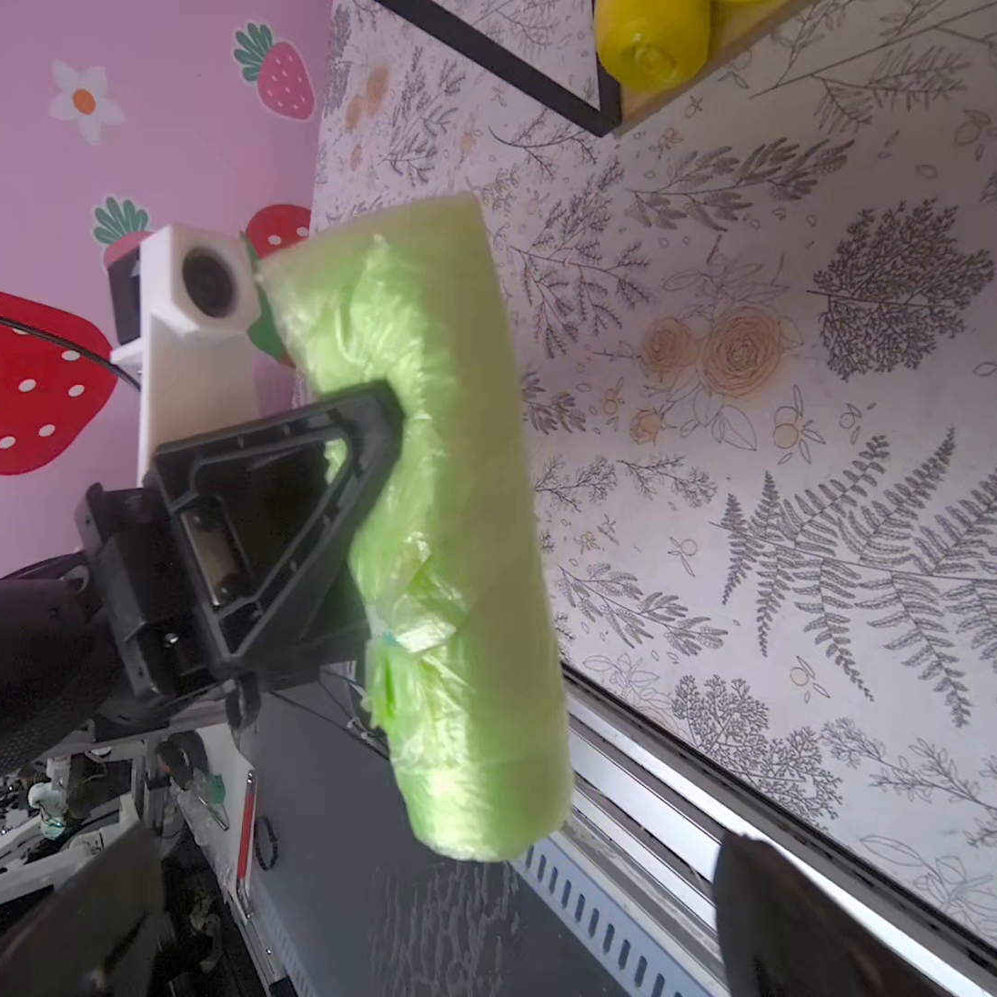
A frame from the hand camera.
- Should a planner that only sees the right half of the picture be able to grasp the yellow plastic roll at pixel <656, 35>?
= yes
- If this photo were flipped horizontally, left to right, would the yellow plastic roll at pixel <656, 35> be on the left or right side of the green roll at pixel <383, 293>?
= left
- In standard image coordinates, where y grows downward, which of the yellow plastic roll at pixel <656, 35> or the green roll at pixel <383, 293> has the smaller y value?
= the yellow plastic roll
